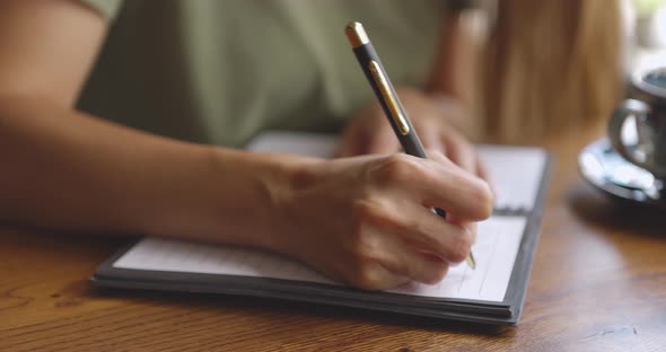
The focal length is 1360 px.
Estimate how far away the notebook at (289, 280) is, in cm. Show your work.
Edge pixels: (96, 268), (523, 309)
Real size ~ 21.9 cm
Apparent size = sqrt((523 - 96)**2 + (309 - 268)**2) = 429 px
Depth = focal length * real size / apparent size = 1360 * 21.9 / 429 = 69.4 cm
